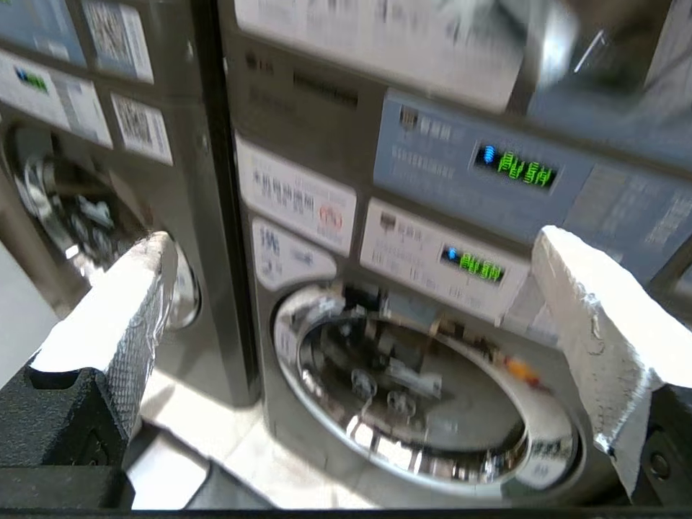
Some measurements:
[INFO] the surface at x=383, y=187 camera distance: 51.4 centimeters
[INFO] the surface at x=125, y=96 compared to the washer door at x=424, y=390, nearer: the surface at x=125, y=96
